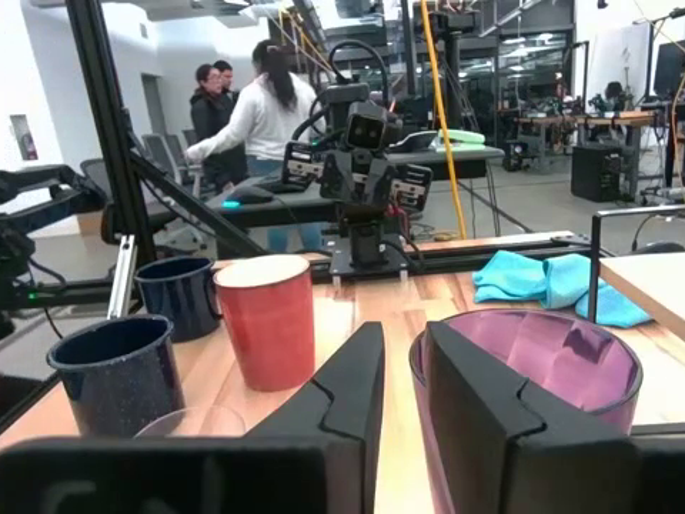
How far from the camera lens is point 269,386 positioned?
1.521 feet

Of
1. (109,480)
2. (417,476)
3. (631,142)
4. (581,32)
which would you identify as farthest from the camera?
(581,32)

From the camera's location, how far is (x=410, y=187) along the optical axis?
1.956 ft

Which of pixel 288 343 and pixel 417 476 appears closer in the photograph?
pixel 417 476

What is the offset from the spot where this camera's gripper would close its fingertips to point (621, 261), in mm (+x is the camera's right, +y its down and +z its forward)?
(179, -16, 204)

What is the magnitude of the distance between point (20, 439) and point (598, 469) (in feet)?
1.731

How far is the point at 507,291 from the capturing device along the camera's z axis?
619mm

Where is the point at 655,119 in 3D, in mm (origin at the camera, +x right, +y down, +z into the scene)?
(2377, -1045, 3388)

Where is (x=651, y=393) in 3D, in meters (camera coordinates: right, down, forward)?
(0.276, 0.122, 0.397)

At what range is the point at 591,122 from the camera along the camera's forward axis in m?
3.596

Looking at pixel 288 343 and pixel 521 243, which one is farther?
pixel 521 243

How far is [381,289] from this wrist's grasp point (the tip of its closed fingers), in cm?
59.6

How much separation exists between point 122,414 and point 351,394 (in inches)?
15.18

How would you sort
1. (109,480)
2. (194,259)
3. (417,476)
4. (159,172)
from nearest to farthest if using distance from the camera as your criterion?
(109,480)
(417,476)
(194,259)
(159,172)

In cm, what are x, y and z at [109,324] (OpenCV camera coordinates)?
(-22.4, 6.5, 45.5)

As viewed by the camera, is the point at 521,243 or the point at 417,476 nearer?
the point at 417,476

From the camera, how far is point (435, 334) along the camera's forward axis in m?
0.097

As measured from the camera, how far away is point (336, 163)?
21.84 inches

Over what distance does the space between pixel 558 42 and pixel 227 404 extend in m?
5.016

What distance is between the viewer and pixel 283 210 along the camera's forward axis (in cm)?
90.0

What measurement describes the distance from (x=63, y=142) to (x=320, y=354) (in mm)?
4246

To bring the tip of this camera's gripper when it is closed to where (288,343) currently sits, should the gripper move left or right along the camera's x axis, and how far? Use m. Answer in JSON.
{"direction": "left", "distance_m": 0.067}

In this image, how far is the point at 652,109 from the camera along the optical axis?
3.412 m

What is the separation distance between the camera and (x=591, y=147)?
3.631 m

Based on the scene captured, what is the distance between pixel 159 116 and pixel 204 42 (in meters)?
0.834

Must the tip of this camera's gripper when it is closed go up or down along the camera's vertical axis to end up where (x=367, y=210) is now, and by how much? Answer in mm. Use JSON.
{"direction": "up", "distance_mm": 91}

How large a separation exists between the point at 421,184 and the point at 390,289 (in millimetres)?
177
